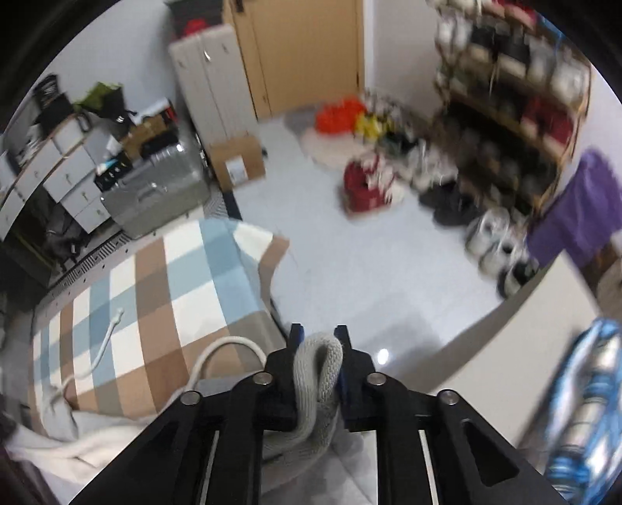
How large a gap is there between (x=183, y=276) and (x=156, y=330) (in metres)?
0.077

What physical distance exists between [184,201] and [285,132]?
2.375 feet

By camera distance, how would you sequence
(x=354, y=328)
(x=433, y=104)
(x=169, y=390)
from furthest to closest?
(x=433, y=104), (x=354, y=328), (x=169, y=390)

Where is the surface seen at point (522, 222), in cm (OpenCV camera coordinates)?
(80.3, -18.6, 67.5)

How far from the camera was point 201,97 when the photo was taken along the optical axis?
2.231ft

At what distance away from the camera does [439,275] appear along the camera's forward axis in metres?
0.715

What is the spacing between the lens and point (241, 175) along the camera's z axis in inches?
37.81

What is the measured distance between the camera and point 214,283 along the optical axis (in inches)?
10.34

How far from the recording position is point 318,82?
1.207 metres

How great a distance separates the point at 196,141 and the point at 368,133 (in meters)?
0.808

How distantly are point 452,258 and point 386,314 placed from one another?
0.330 metres

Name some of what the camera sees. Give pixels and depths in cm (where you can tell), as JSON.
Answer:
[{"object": "checked blanket", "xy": [163, 279], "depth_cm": 27.3}, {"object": "grey cushion", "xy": [505, 330], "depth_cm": 16.9}, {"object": "white drawstring", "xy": [109, 334]}, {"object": "hoodie", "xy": [317, 372], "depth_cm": 9.0}, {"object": "cardboard box", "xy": [236, 163], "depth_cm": 90.5}, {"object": "silver case", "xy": [155, 194], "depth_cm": 75.1}]

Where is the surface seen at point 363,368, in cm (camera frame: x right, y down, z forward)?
(1.8, 3.9, 8.8)

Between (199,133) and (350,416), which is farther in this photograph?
(199,133)

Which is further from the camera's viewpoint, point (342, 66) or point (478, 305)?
point (342, 66)

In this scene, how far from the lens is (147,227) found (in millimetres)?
825

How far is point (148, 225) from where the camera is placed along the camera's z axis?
2.695ft

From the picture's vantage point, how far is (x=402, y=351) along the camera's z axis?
1.990 ft
